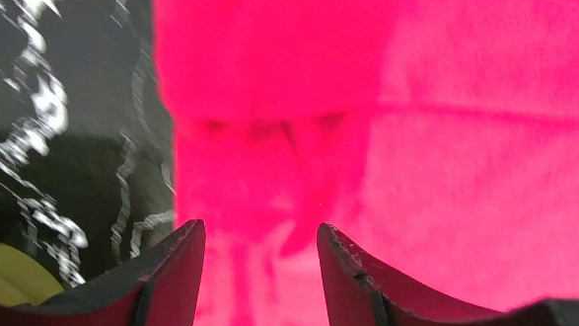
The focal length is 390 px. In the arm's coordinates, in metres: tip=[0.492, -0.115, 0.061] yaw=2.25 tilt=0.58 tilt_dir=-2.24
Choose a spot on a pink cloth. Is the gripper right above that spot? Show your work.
Pink cloth: at (379, 90)
Spot straight below the gripper: (275, 194)
Gap right in the picture ~ 0.045 m
Gap up in the picture ~ 0.052 m
Picture right, in the arm's axes = (cos(yaw), sin(yaw)) = (cos(2.25), sin(2.25)) = (-0.628, 0.778)
Picture up, in the arm's axes = (-sin(yaw), cos(yaw)) = (-0.778, -0.628)
Move = gap right * picture right + gap up * picture up = 0.045 * (-0.628, 0.778) + 0.052 * (-0.778, -0.628) = (-0.069, 0.002) m
Target = tip + move = (0.492, -0.115) + (-0.069, 0.002) = (0.423, -0.113) m
Distance to move = sqrt((-0.069)**2 + 0.002**2) = 0.069 m
Lined up (within 0.02 m)? 0.069 >= 0.02, so no
